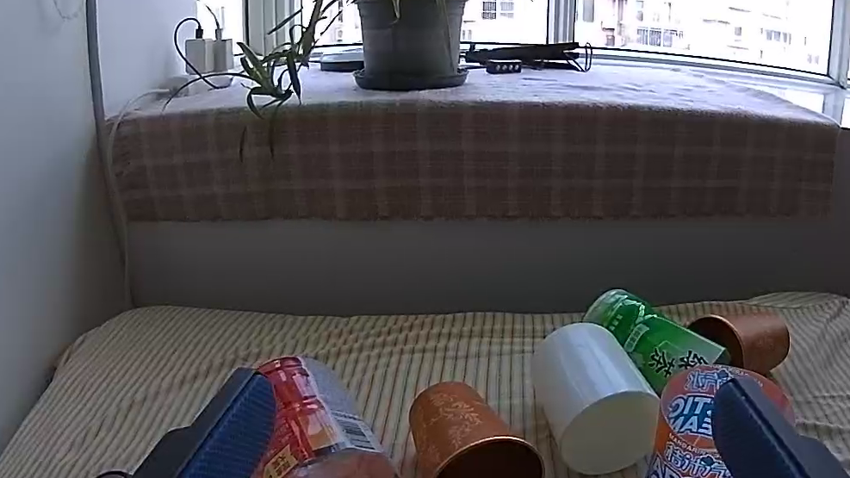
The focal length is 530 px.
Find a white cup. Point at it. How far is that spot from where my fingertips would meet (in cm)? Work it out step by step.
Where the fingertips would meet: pixel (488, 368), depth ≈ 13.1 cm
White cup: pixel (598, 403), depth ≈ 29.8 cm
Ahead = object depth - fingertip depth = 29.8 - 13.1 = 16.7 cm
Right of the fingertips ≈ 6.5 cm
Down from the fingertips ≈ 6.8 cm
Total distance = sqrt(ahead^2 + right^2 + down^2) = sqrt(16.7^2 + 6.5^2 + 6.8^2) = 19.2 cm
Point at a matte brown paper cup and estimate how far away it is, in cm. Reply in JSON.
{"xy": [479, 469], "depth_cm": 30.2}
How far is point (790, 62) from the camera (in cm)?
131.6
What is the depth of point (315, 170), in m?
0.55
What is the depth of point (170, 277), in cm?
58.2
